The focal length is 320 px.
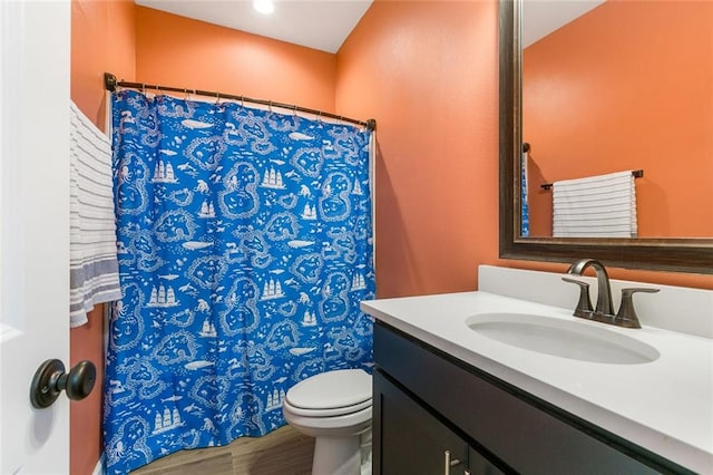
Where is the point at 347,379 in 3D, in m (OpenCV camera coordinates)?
(-0.05, 0.69, 1.54)

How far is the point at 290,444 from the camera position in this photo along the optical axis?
1.73 meters

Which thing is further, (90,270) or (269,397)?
(269,397)

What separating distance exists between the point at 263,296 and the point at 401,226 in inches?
34.9

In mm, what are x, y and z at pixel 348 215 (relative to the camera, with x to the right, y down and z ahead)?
(-53, -138, 2023)

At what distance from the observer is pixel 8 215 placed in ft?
1.35

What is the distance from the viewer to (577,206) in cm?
104

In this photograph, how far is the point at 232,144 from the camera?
1.71 meters

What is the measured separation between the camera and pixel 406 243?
1850 millimetres

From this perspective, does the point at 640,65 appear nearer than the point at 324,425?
Yes

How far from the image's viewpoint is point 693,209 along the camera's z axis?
0.78 metres

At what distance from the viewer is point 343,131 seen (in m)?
2.02

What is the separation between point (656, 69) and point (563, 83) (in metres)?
0.26

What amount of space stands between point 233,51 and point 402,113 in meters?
1.50

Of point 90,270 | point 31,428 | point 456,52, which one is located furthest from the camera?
point 456,52

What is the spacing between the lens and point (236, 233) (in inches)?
68.2

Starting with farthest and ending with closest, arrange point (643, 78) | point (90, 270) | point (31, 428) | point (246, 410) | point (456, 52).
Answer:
point (246, 410) > point (456, 52) > point (90, 270) > point (643, 78) > point (31, 428)

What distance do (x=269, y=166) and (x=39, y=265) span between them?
4.68 ft

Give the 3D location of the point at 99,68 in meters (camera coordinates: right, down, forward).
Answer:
(-1.12, -0.74, 1.39)

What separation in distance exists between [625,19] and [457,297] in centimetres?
98

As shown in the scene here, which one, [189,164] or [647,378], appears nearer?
[647,378]

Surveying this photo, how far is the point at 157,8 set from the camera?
2217 mm

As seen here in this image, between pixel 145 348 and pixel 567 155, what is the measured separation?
6.54 ft
